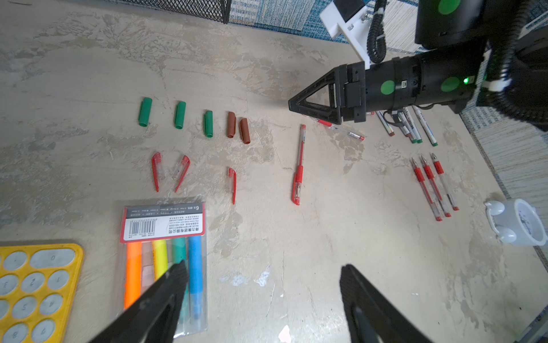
> Left or right of the claw is the yellow calculator?
To reach the yellow calculator, the hand has to go left.
> Tell me how much farther the gripper must advance to line up with the yellow calculator. I need it in m.
Counting only the direction the gripper points, the yellow calculator is ahead of the jaw tips by 0.064m.
> Which way is the brown cap at x=244, y=130 from the fingertips, left or right, and how far in m?
To be in line with the brown cap at x=244, y=130, the fingertips should slide 0.035m to the left.
> In gripper coordinates, how is the green cap at x=181, y=106 offset from the fingertips in m?
For the jaws to reach the green cap at x=181, y=106, they need to travel 0.131m to the left, 0.031m up and 0.247m forward.
> If the hand keeps moving straight where it points, how far until the fingertips are level with the brown cap at x=244, y=130 in m?
The forward offset of the brown cap at x=244, y=130 from the gripper's fingertips along the gripper's pointing direction is 0.252m.
